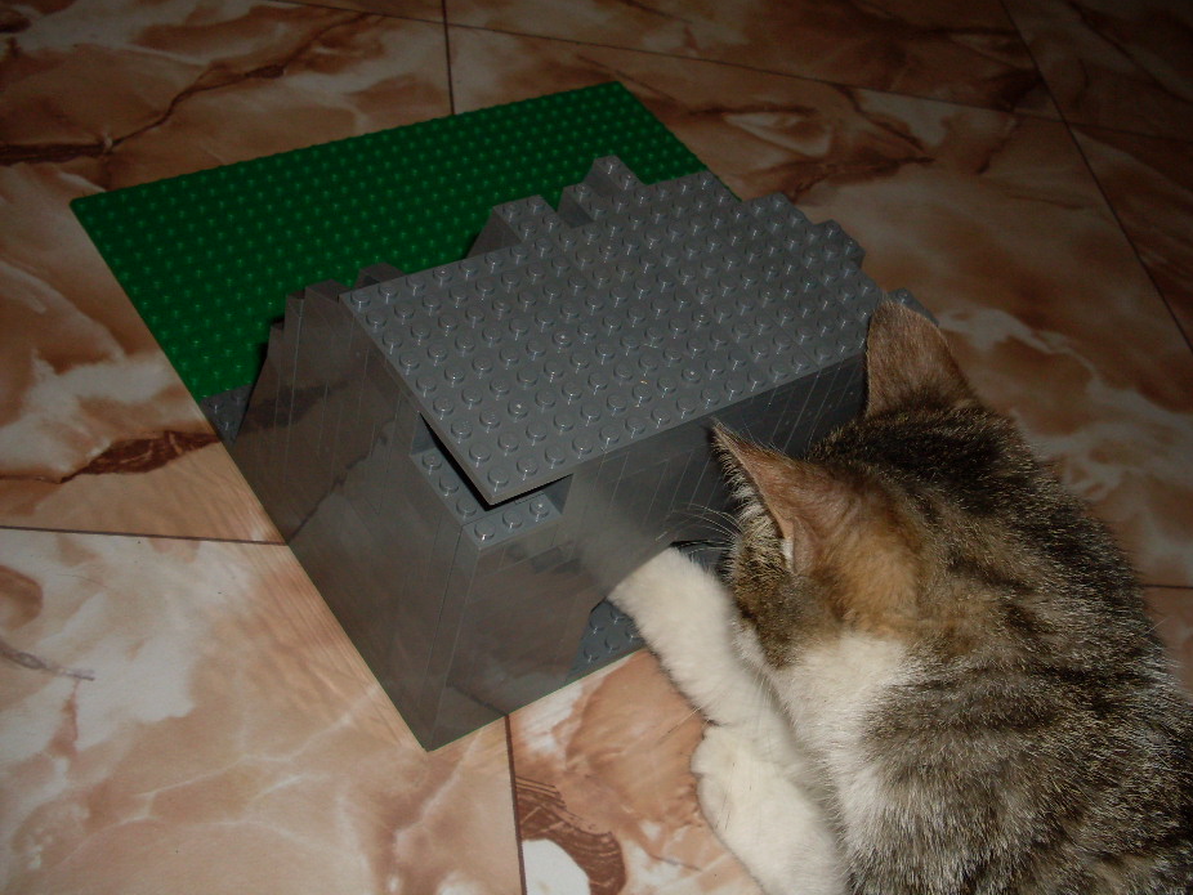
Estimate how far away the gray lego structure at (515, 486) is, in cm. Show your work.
Endpoints: (289, 544), (863, 252)
Real size ≈ 21.2 cm
Size in pixels = √((863 - 289)² + (544 - 252)²) = 644 px
Focal length ≈ 1450 px
Distance from the camera = focal length · real size / size in pixels = 1450 · 21.2 / 644 = 47.7 cm
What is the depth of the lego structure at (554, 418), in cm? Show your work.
Endpoints: (291, 551), (864, 263)
Real size ≈ 21.2 cm
Size in pixels = √((864 - 291)² + (551 - 263)²) = 641 px
Distance from the camera = focal length · real size / size in pixels = 1450 · 21.2 / 641 = 48.0 cm
